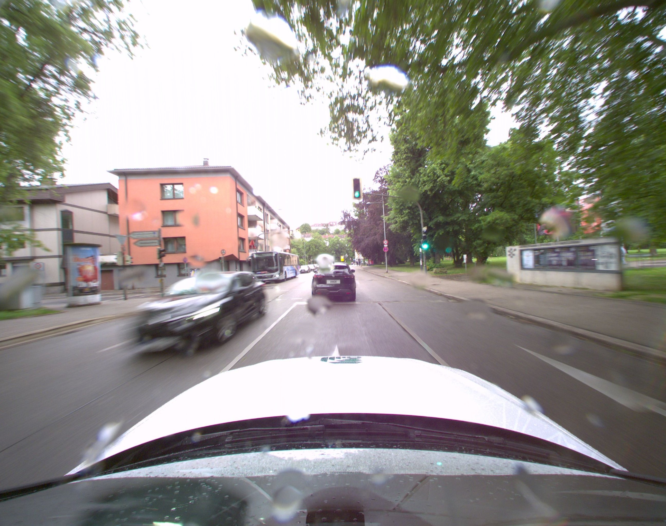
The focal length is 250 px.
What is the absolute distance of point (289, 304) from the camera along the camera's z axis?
9561mm

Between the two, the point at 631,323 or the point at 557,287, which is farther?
the point at 557,287

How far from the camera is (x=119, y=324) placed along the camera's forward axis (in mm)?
7851

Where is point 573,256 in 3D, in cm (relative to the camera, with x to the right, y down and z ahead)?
(895, -20, 945)

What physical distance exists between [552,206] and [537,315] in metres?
18.5

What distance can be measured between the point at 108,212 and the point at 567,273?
43.8m

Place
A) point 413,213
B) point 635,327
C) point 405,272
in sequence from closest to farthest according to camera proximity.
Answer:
point 635,327, point 413,213, point 405,272

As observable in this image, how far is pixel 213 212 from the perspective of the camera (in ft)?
84.7

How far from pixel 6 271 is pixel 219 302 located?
37.8m

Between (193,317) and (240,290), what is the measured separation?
1.38 meters

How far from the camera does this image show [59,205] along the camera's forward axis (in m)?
26.0

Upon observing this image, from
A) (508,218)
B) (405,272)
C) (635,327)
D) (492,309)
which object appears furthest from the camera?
(405,272)

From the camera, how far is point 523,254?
1193cm

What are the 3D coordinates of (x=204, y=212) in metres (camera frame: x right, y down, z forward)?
(-13.86, -5.08, 25.85)

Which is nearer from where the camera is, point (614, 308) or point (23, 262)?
point (614, 308)

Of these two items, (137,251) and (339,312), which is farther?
(137,251)

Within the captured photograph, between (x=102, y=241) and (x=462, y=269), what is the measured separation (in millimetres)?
41705

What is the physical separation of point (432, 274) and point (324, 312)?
16555 mm

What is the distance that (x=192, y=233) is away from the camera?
1013 inches

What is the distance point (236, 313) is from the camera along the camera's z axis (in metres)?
5.66

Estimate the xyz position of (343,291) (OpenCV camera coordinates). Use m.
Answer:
(0.21, 1.13, 9.55)

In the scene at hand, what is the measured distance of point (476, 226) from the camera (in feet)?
75.6

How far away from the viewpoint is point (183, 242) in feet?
85.7
